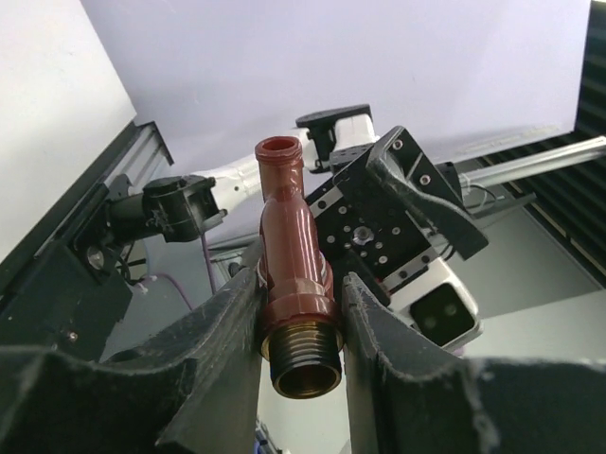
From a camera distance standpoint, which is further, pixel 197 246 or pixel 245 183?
pixel 197 246

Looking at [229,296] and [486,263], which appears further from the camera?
[486,263]

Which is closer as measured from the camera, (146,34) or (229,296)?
(229,296)

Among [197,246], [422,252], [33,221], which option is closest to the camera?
[422,252]

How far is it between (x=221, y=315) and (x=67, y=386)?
65mm

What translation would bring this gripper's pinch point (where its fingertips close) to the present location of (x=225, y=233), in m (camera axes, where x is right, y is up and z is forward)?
(-0.180, 0.004, 0.817)

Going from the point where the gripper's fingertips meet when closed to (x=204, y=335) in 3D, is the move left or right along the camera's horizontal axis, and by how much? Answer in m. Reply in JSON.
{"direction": "left", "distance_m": 0.020}

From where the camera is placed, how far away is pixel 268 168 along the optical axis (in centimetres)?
17.0

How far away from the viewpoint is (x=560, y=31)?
0.835 metres

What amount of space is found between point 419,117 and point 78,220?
0.703m

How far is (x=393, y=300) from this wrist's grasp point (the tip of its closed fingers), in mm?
173

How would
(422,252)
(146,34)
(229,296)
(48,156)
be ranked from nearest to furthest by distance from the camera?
(229,296) → (422,252) → (48,156) → (146,34)

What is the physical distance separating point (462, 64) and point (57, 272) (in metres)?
0.819

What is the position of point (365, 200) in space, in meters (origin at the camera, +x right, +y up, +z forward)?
(0.044, 0.019, 0.288)

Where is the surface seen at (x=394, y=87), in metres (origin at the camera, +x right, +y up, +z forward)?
(0.191, 0.292, 0.854)

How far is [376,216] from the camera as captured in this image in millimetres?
293

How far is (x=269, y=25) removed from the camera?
74.7 centimetres

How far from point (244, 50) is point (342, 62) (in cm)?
18.9

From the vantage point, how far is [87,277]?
49.6 cm

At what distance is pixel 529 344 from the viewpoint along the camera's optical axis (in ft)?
9.926

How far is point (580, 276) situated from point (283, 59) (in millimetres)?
3514

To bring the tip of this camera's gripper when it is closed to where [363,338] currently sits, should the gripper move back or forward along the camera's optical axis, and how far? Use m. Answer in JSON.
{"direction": "back", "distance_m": 0.065}

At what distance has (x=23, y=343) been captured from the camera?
37.9cm

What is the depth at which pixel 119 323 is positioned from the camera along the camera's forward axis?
0.536 m

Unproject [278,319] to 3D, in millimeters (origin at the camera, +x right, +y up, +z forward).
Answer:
(-6, -22, 97)

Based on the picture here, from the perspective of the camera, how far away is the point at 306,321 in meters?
0.096

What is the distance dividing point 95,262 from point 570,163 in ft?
2.990
